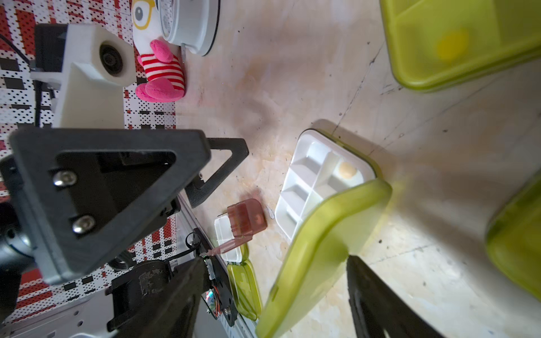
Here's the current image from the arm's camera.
<question>From the camera, how far is the spot at (237, 154)?</question>
<answer>0.173 m</answer>
<question>What distance separates the spot at (400, 262) from the spot at (56, 196)?</question>
<answer>0.186 m</answer>
<question>If I drew a straight line from the spot at (376, 140) to the spot at (172, 271), how long would it be?</question>
<answer>0.404 m</answer>
<question>Estimate the distance between the camera and the spot at (400, 262).</question>
<answer>0.120 m</answer>
<question>Distance between the spot at (237, 154) and the spot at (269, 268) please</question>
<answer>0.145 m</answer>
<question>ok so the spot at (172, 271) and the spot at (56, 196), which one is further away from the camera in this shot</question>
<answer>the spot at (172, 271)</answer>
